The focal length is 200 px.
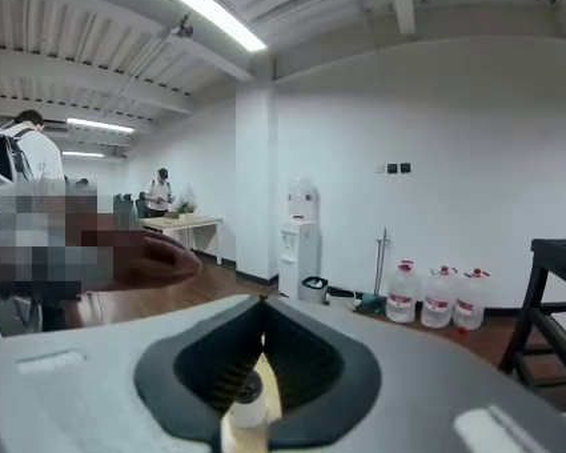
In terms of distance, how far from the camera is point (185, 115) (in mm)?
3093

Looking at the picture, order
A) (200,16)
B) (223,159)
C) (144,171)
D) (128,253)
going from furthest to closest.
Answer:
(144,171) → (223,159) → (200,16) → (128,253)

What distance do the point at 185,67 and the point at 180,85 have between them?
0.57 meters

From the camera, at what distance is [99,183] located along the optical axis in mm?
4033

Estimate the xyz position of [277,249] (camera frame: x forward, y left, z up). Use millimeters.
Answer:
(2370, 60, -273)

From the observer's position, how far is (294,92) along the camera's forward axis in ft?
6.54

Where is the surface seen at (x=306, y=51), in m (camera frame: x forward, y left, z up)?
(1.782, -0.314, 1.930)

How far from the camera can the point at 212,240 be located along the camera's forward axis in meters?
3.10

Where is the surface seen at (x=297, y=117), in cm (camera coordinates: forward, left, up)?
(203.5, -17.9, 118.2)

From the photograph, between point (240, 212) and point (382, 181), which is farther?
point (240, 212)

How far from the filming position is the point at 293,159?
83.98 inches

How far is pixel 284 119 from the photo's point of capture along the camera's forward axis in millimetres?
2117

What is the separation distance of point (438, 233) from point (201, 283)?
2523mm

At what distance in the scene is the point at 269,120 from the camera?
208.7 cm

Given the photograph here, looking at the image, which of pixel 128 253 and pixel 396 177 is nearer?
pixel 128 253

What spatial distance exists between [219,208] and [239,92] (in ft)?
5.39

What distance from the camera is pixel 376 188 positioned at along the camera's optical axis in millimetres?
1781

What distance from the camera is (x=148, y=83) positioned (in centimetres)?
223.0

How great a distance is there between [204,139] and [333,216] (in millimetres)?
2345

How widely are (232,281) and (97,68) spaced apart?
11.280 feet

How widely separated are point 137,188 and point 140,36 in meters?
3.92

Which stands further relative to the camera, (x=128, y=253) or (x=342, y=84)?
(x=342, y=84)

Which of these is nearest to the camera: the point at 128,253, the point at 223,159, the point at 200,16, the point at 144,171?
the point at 128,253
